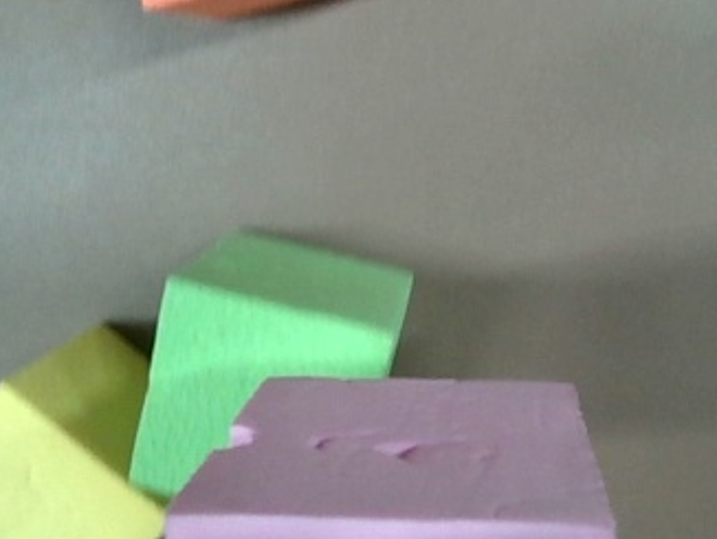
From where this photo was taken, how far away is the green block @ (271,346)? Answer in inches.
That's 8.8 inches.
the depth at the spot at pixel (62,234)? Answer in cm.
About 29.0 centimetres from the camera.
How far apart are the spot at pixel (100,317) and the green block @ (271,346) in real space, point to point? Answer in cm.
Approximately 9.5 centimetres.
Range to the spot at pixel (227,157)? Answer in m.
0.275 metres or so.
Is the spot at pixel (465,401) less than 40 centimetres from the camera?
Yes.
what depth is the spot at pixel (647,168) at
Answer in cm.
25.5 centimetres from the camera.
